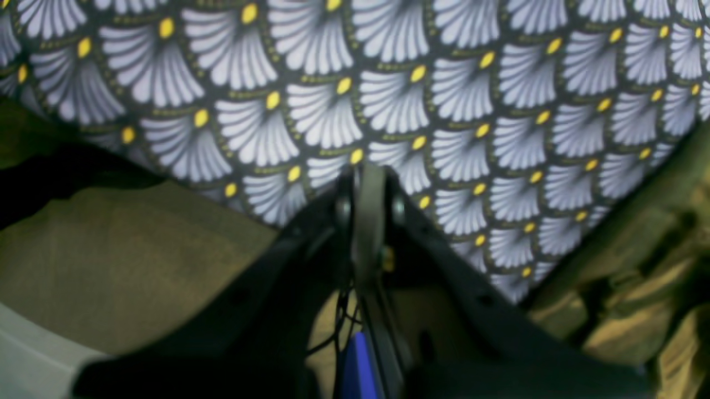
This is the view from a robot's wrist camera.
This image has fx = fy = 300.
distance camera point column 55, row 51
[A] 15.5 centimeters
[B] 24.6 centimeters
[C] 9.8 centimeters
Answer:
C
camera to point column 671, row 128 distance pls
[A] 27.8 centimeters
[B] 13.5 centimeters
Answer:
B
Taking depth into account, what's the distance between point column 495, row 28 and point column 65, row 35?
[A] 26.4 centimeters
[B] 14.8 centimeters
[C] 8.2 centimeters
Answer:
B
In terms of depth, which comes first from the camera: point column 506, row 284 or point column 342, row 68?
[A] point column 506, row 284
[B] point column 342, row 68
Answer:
B
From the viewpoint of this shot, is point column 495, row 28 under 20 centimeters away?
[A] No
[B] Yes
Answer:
B
